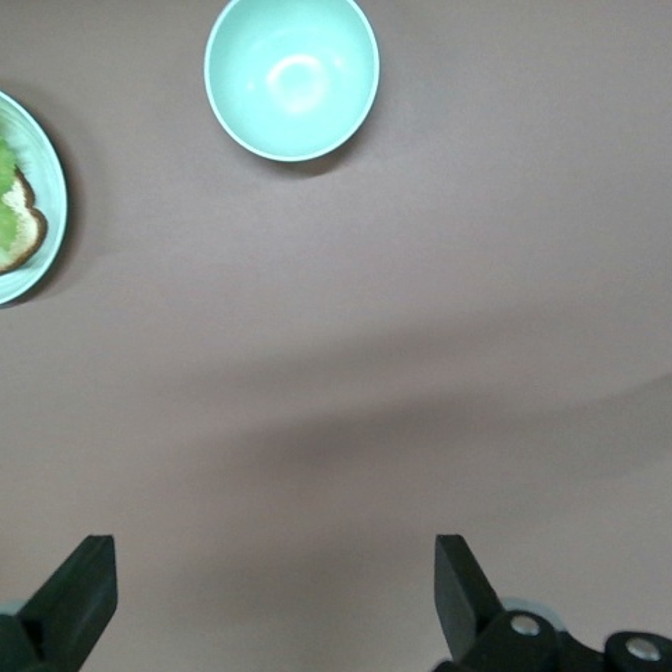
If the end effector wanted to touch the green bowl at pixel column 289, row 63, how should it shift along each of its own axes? Left: 0.8cm, up: 26.7cm, forward: 30.8cm.
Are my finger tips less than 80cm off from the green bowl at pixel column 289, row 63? Yes.
